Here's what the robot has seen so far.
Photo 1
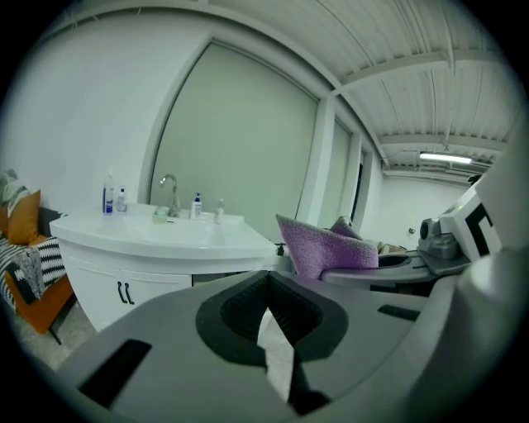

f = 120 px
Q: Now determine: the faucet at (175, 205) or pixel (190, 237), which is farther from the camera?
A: The faucet at (175, 205).
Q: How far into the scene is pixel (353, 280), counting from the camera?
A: Approx. 90 millimetres.
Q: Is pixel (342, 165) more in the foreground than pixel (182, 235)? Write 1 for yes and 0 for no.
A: 0
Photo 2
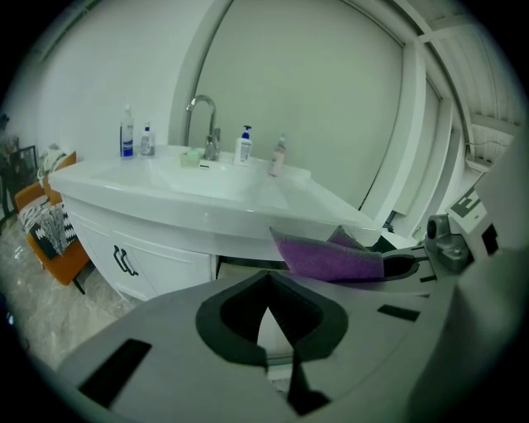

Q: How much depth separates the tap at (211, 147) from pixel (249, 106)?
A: Approx. 138 millimetres.
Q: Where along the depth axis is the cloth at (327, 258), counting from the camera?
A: Approx. 110 millimetres.
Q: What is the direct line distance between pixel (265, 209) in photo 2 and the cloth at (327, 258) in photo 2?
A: Approx. 101 millimetres.
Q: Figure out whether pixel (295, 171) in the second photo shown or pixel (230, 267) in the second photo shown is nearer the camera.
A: Pixel (230, 267) in the second photo shown.
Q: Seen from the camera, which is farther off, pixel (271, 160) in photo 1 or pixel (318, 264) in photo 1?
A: Pixel (271, 160) in photo 1.
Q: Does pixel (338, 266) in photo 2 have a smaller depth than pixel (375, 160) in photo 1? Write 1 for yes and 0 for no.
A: 1
